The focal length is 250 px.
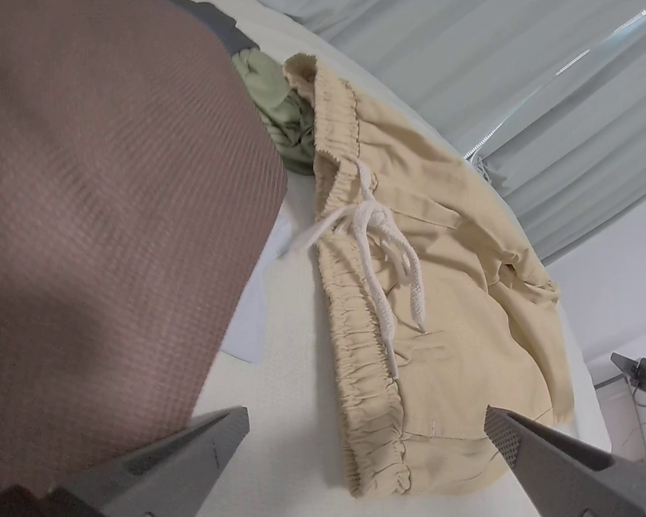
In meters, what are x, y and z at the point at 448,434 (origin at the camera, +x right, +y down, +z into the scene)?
(0.066, 0.096, 0.107)

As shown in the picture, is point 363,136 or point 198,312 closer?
point 198,312

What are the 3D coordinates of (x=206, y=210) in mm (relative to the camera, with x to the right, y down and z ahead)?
(-45, -19, 95)

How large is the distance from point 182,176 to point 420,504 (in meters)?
0.185

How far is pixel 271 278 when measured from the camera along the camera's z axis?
123 mm

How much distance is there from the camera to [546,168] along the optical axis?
1.106 metres

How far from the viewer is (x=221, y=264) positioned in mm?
93

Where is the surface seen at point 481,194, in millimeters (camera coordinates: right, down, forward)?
(124, -54, 176)

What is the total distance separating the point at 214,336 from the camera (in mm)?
83

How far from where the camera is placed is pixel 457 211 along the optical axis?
170 millimetres

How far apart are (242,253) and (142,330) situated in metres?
0.049

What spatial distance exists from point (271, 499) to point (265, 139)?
6.98 inches

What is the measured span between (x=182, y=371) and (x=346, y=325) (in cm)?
7.7

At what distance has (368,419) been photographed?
97mm

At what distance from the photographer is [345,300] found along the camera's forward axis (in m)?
0.129

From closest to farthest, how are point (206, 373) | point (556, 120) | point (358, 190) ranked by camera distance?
point (206, 373)
point (358, 190)
point (556, 120)

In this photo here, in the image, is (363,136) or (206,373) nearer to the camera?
(206,373)

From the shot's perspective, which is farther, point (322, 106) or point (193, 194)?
point (322, 106)

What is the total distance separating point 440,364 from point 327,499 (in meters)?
0.105

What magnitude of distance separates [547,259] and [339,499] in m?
2.369

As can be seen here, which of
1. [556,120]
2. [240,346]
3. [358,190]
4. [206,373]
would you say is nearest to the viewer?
[206,373]

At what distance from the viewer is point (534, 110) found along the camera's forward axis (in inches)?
35.40

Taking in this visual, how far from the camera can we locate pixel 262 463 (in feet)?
0.247
